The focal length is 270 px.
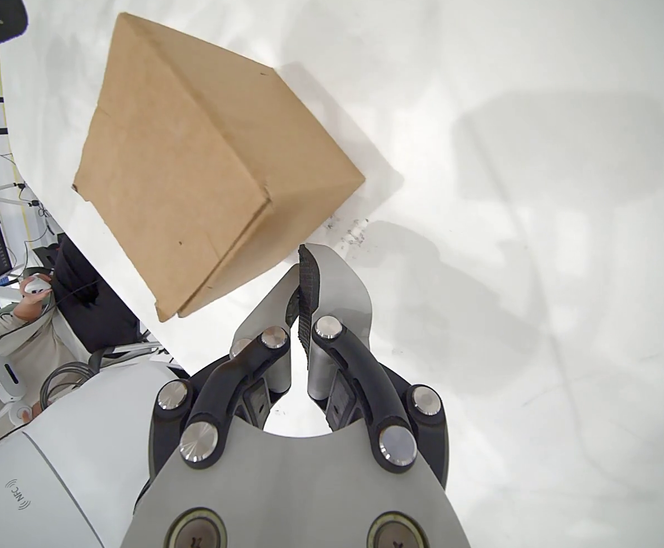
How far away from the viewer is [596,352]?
115mm

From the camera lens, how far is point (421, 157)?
117 millimetres

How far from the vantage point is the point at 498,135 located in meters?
0.101

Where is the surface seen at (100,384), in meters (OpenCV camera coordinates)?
(-0.350, 0.169, 0.375)

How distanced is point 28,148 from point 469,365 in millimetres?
616

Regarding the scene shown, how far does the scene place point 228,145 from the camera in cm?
7.2

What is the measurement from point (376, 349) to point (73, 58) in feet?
1.220

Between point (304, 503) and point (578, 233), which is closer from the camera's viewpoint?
point (304, 503)

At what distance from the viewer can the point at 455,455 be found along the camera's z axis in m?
0.175

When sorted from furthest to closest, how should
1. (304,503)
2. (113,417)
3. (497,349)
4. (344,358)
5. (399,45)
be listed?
(113,417)
(497,349)
(399,45)
(344,358)
(304,503)

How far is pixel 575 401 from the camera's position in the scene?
0.418 ft

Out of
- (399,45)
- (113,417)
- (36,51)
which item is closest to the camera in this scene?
(399,45)

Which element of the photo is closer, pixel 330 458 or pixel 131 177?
pixel 330 458

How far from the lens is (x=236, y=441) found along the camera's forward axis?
0.060 meters

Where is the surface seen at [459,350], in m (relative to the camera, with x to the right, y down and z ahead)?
(0.066, 0.040, 0.146)

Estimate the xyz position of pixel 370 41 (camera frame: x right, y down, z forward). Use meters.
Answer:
(0.017, -0.101, 0.106)

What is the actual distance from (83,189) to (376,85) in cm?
14.3

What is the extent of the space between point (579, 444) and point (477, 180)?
144mm

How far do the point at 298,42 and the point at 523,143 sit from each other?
111 mm

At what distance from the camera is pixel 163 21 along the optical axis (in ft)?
0.479

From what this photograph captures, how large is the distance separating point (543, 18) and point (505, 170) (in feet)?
0.171

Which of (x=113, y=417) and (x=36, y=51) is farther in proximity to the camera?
(x=113, y=417)

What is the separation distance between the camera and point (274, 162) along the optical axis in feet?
0.274
